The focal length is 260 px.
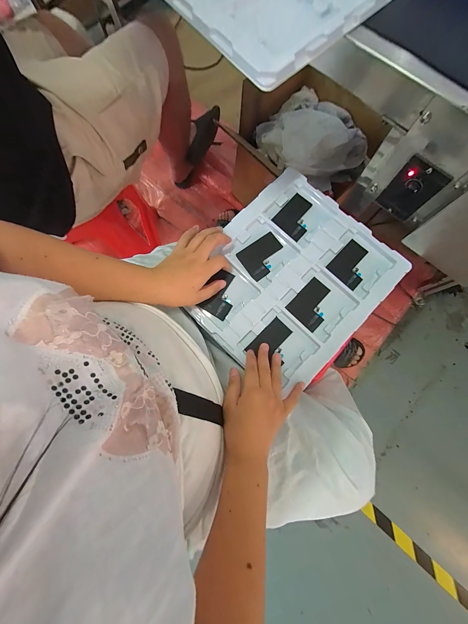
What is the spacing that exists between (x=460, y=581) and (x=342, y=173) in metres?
1.35

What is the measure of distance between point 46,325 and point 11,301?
24 mm

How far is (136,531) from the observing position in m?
0.15

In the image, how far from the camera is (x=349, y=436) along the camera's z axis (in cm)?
42.2

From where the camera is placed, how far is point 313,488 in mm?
374

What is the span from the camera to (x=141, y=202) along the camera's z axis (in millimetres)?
939

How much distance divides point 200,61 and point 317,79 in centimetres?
75.8

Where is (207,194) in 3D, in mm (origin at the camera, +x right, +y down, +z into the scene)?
(-110, -497, 1088)

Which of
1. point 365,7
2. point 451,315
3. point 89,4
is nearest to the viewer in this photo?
point 365,7

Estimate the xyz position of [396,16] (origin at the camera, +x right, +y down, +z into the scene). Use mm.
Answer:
(199, -362, 317)

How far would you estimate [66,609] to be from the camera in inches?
4.45

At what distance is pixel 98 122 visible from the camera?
483 millimetres

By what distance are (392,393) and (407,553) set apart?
1.645 feet

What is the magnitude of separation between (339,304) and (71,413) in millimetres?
393

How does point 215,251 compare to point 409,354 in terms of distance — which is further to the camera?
point 409,354

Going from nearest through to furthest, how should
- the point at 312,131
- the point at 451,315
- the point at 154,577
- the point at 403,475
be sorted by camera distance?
the point at 154,577 → the point at 312,131 → the point at 403,475 → the point at 451,315

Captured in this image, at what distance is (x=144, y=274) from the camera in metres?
0.35

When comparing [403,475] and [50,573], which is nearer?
[50,573]

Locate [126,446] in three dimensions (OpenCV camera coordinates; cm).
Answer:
(-7.4, 9.2, 17.7)

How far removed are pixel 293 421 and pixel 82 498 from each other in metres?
0.33

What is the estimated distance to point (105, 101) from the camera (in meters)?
0.48

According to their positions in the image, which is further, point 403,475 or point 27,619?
point 403,475

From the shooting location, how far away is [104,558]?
0.430ft
